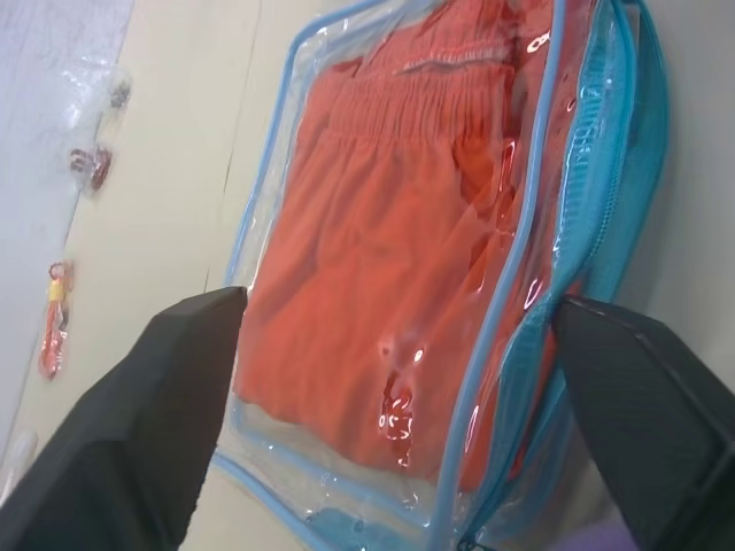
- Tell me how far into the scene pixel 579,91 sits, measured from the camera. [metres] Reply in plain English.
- Pixel 579,91 has a depth from the camera of 0.111 metres.
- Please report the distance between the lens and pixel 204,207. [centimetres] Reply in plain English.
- The camera is separated from pixel 204,207 by 31.5 centimetres.
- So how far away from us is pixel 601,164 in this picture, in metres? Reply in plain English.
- The distance from the camera to pixel 601,164 is 0.106 metres.
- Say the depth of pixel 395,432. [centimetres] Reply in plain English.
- From the viewpoint of this photo, pixel 395,432 is 12.7 centimetres away.
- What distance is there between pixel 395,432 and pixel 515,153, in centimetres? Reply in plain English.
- Measured in 3D, the distance from pixel 395,432 to pixel 515,153 is 8.5 centimetres.
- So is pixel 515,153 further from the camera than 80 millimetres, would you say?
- yes
